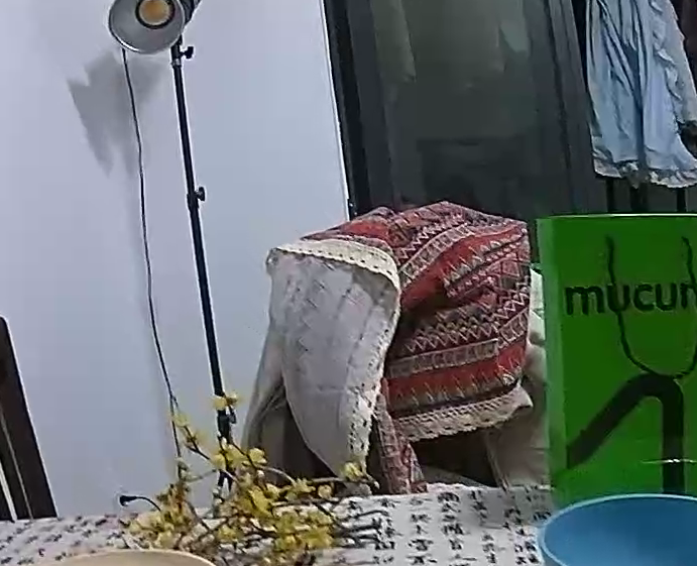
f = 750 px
Query: Figure out the depth difference between the point at (192, 167) and the closer point at (81, 445)
Result: 0.29m
Query: Figure out the depth difference between the point at (683, 122) and the closer point at (449, 380)
Result: 1.36m
Query: Depth of the point at (229, 217) from the viewer?
Result: 2.07m
